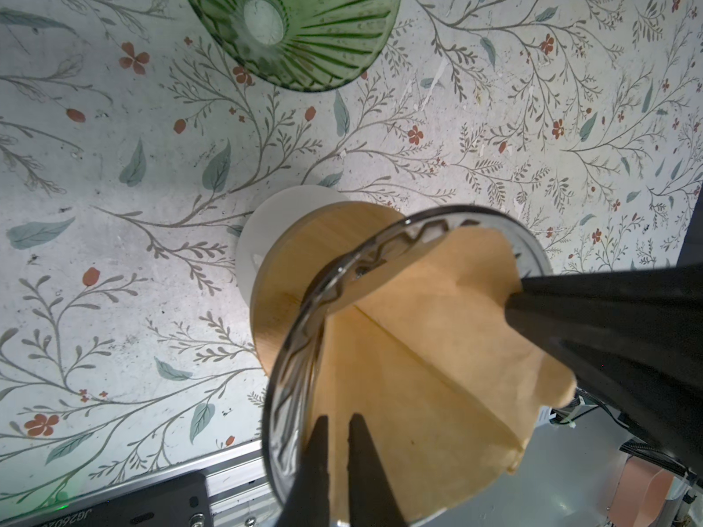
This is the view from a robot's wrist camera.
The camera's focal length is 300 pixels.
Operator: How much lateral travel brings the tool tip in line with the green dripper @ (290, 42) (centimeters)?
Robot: Maybe 2.6cm left.
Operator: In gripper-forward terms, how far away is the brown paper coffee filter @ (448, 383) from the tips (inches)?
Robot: I'd say 1.3in.
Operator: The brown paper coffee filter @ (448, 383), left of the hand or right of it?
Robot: Right, no doubt.
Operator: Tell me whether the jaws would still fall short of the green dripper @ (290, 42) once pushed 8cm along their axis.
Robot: Yes
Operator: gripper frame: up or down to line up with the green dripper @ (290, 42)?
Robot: The gripper should go up.
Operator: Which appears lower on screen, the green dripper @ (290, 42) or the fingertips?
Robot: The fingertips are lower in the camera image.
